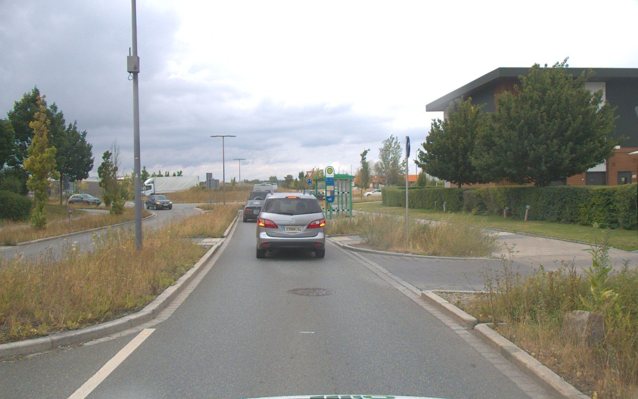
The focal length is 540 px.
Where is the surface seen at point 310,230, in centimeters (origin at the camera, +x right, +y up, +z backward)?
(-32, -79, -1280)

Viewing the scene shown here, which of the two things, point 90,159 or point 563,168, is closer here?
point 563,168

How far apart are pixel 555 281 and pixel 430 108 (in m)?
46.6

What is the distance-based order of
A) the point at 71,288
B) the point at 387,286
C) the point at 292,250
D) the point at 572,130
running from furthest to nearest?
the point at 572,130
the point at 292,250
the point at 387,286
the point at 71,288

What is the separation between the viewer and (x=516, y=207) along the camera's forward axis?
24913mm

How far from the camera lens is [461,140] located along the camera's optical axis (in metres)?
31.1

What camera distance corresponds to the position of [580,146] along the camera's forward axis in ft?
70.5

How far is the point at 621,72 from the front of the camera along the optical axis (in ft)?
124

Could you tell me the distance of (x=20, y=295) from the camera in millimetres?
6067

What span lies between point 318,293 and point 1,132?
29064 millimetres

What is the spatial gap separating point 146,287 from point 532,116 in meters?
18.3

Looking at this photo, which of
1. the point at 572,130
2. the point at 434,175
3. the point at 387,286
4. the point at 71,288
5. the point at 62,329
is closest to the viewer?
the point at 62,329

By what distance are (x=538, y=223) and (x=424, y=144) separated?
13.9 m

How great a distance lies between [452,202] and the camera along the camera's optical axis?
32.7m

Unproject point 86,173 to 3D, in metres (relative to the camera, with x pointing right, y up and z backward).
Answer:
(-22.75, 2.13, -51.46)

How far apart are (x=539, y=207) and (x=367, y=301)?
16.9 m

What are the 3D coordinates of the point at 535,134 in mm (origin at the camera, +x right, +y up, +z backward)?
(8702, 2441, -22097)

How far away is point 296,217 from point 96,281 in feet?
18.1

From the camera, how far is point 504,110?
73.5ft

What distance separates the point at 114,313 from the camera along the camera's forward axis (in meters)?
6.30

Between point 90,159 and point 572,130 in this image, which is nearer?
point 572,130

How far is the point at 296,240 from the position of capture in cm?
1263

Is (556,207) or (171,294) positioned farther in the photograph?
(556,207)
